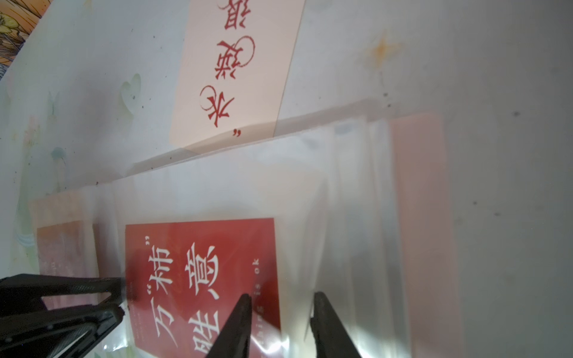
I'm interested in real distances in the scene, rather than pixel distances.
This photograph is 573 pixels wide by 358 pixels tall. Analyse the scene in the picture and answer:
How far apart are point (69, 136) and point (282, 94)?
0.309 meters

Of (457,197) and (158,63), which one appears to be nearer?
(457,197)

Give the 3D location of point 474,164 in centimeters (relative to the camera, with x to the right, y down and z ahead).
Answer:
(7.7, -0.9, 7.9)

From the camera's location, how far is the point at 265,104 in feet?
0.402

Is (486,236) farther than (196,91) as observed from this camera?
No

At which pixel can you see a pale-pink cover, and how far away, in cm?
(421, 217), 8.8 cm

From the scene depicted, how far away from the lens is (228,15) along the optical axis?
13.4 centimetres

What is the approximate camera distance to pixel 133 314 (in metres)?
0.169

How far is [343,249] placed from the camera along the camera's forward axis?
0.101m

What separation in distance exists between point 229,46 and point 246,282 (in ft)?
0.461

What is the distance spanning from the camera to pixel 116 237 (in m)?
0.180

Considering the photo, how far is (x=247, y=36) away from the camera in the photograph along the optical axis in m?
0.128

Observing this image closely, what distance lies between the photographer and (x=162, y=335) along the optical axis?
5.92 inches

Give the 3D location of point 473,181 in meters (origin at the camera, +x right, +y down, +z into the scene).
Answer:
(0.077, -0.002, 0.080)

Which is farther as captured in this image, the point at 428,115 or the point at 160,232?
the point at 160,232

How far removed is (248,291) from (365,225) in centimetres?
7.1

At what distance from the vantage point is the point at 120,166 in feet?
0.659

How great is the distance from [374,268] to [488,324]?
43 millimetres
